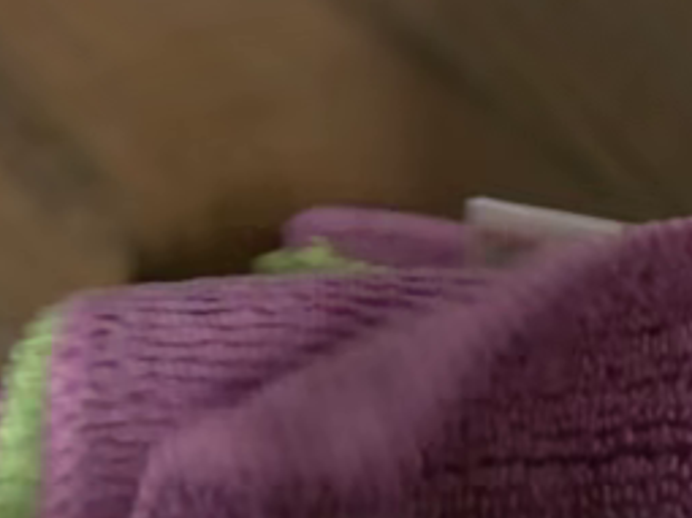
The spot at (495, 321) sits 0.095 metres from the camera.
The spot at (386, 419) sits 0.091 metres from the camera.
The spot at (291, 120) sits 0.151 metres from the camera.
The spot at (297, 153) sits 0.150 metres from the camera.
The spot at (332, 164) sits 0.152 metres from the camera.
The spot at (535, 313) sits 0.095 metres from the camera.
